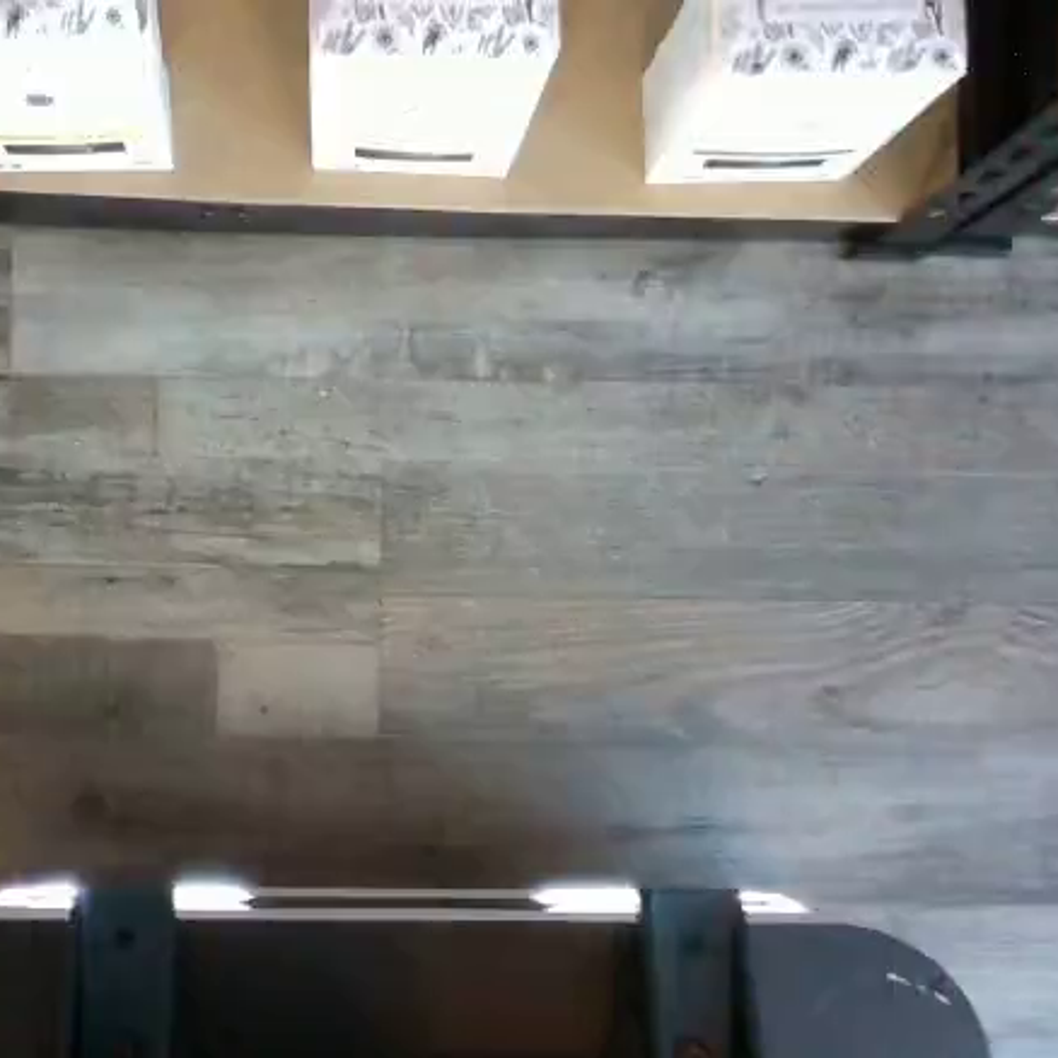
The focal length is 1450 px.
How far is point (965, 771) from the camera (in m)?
0.959
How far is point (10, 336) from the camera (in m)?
0.967
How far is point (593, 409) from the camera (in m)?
0.967
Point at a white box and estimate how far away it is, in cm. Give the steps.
Pixel: (428, 85)
Opposite edges: (312, 88), (542, 88)
Size in pixels = 542 − 312 = 230 px
Physical size ≈ 11.9 cm
Distance = focal length × physical size / size in pixels = 1450 × 11.9 / 230 = 75.0 cm
